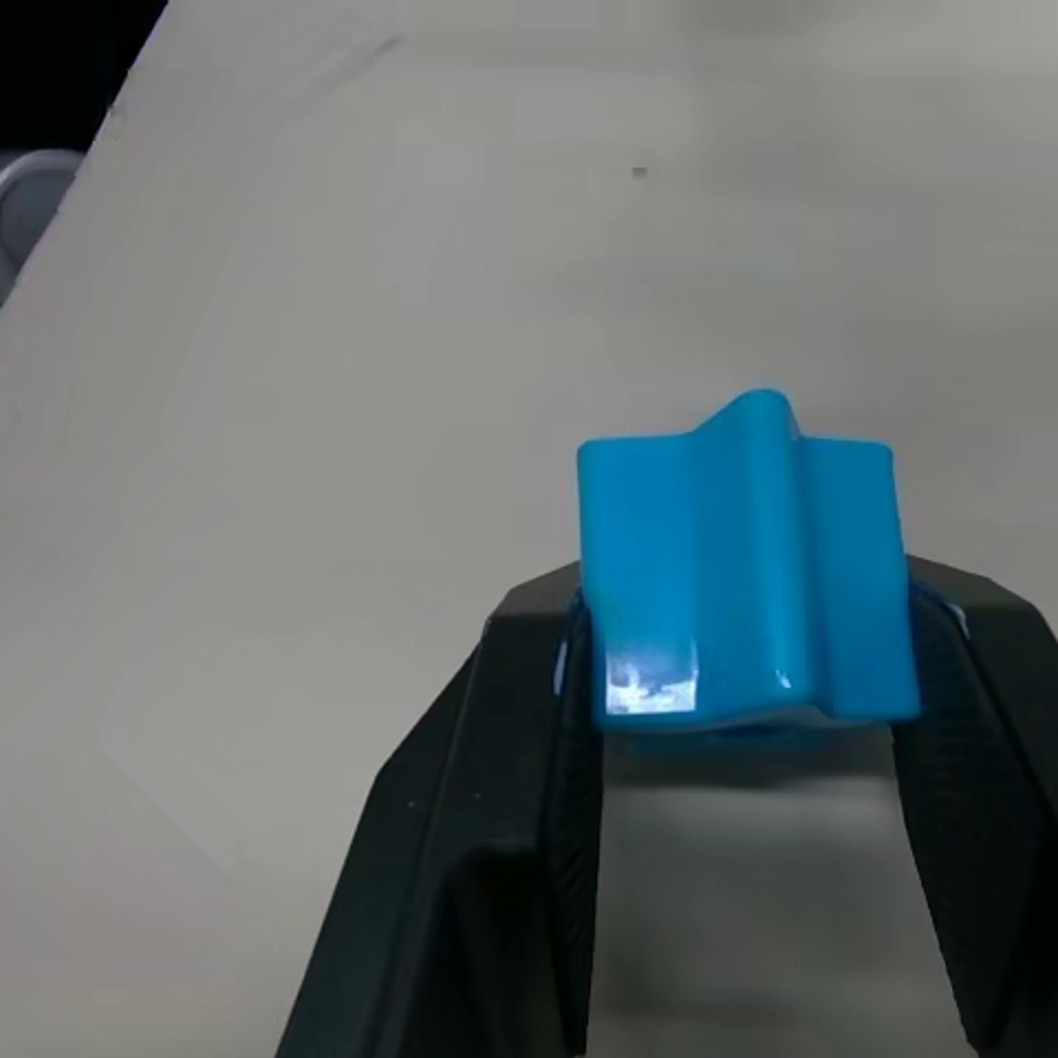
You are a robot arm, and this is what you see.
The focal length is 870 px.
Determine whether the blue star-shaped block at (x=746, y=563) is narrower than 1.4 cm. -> No.
